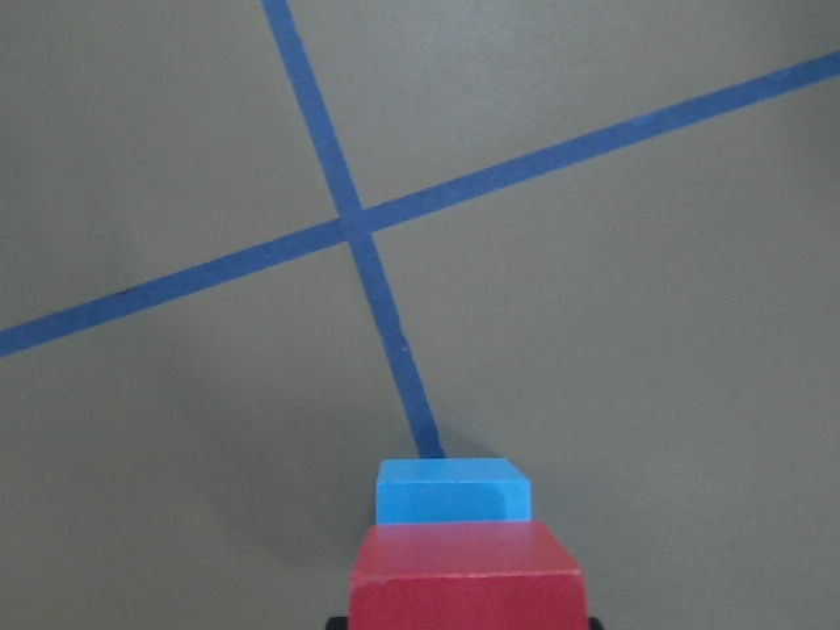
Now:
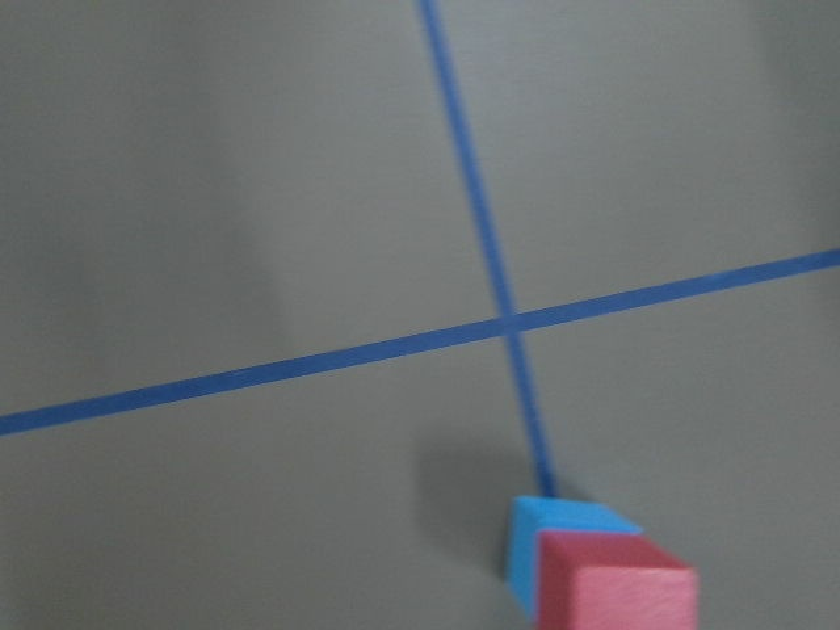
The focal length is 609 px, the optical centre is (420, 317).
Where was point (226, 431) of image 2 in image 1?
out of view
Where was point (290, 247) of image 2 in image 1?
out of view
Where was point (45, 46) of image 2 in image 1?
out of view
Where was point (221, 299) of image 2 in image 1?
out of view
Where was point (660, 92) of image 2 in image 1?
out of view
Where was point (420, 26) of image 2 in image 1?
out of view
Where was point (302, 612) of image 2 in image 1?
out of view
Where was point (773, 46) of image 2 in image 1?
out of view
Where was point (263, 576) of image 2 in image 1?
out of view
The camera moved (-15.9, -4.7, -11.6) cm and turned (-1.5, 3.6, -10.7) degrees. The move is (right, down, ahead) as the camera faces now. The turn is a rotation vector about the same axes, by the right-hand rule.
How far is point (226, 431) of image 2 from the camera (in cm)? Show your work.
In image 1: out of view, so can't triangulate
Estimated depth ≈ 33.4 cm
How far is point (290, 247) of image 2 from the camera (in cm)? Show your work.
In image 1: out of view, so can't triangulate
Estimated depth ≈ 34.1 cm
